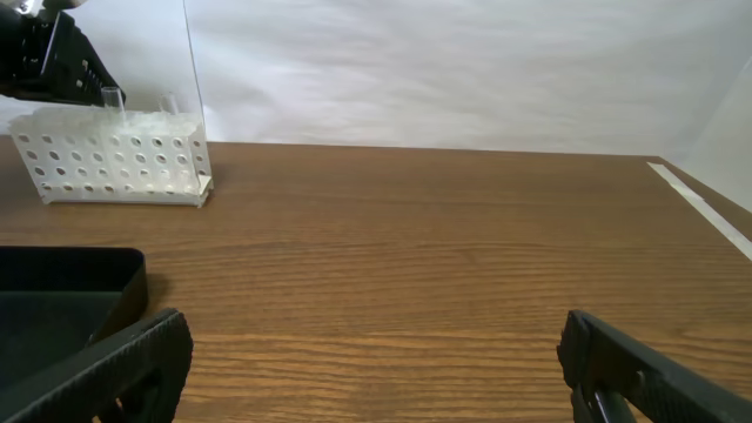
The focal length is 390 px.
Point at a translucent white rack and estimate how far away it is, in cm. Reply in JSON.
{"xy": [106, 156], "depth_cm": 40.9}
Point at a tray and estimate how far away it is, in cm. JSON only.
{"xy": [74, 295], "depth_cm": 31.8}
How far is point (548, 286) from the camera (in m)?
0.371
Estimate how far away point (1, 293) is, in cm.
31.6
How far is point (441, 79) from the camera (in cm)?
58.3
